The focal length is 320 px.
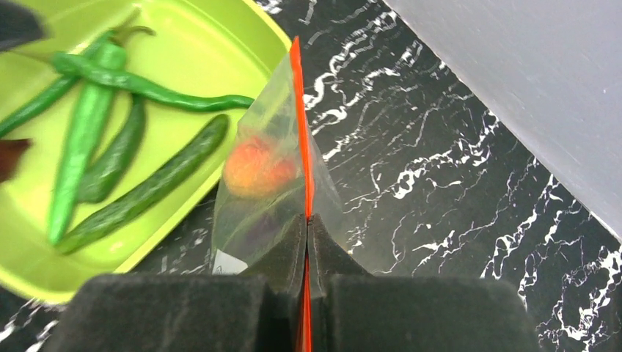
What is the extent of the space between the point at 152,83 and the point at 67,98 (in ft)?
0.36

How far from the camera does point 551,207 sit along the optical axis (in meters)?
0.45

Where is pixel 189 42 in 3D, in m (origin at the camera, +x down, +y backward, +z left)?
(-0.179, -0.414, 0.160)

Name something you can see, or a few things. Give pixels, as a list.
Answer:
- orange-red round fruit (257, 166)

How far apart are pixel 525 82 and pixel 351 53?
22.8cm

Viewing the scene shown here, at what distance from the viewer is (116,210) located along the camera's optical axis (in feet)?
1.11

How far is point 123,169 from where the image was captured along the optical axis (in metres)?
0.35

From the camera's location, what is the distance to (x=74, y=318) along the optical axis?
0.102ft

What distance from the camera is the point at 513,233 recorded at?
0.43 m

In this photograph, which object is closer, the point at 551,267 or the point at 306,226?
the point at 306,226

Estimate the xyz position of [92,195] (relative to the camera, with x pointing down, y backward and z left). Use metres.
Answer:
(0.017, -0.339, 0.236)

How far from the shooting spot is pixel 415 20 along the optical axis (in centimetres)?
45.8

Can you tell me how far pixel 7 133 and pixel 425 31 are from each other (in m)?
0.55

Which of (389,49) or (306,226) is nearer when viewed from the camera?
(306,226)

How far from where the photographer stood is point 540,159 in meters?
0.46

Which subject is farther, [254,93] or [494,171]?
[494,171]

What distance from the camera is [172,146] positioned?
0.38m

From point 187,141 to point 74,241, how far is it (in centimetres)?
15.8
